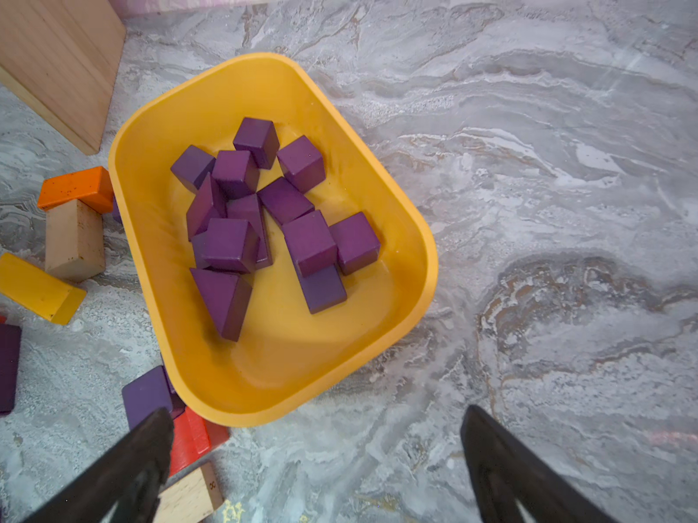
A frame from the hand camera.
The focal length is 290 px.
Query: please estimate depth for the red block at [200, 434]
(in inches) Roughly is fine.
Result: Around 7 inches
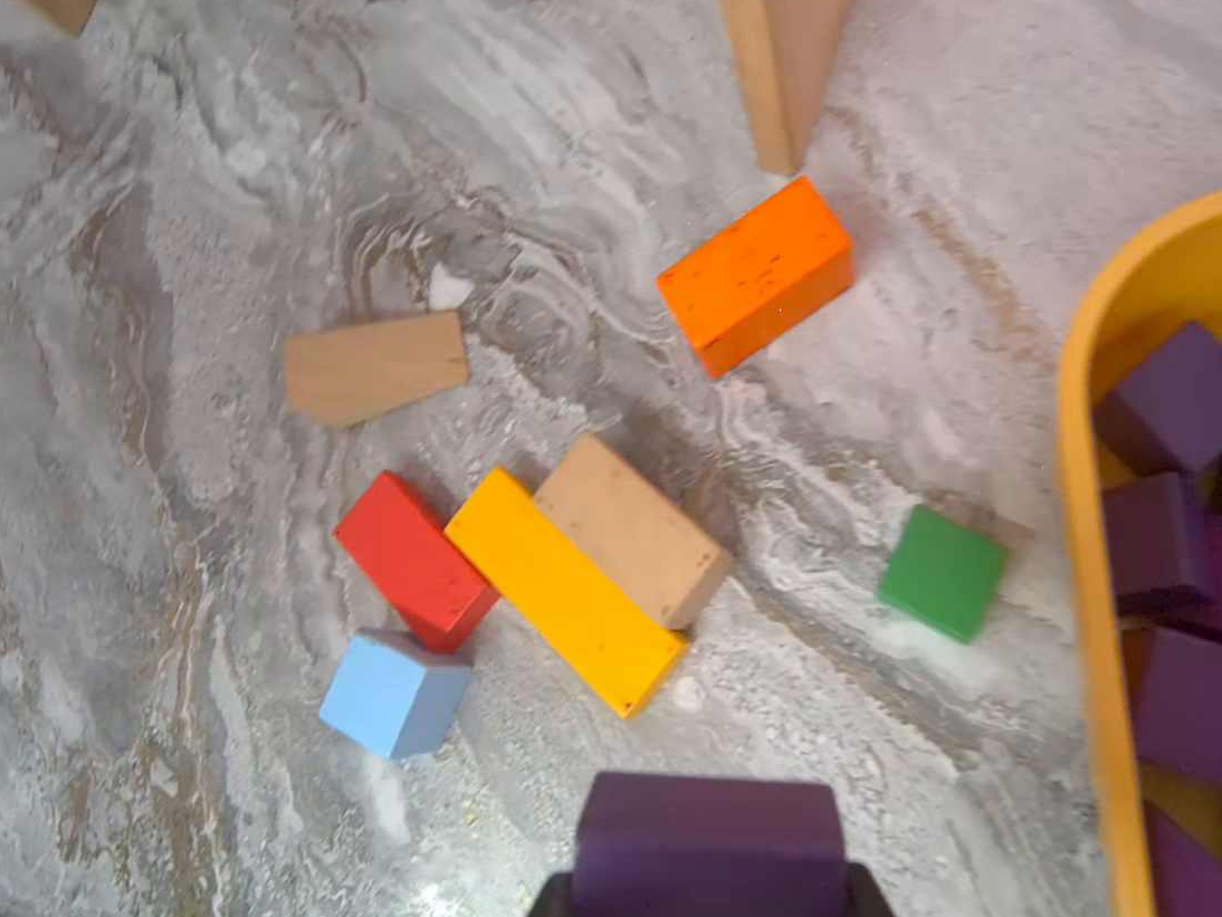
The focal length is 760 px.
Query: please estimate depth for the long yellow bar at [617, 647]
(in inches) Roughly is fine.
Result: Around 10 inches
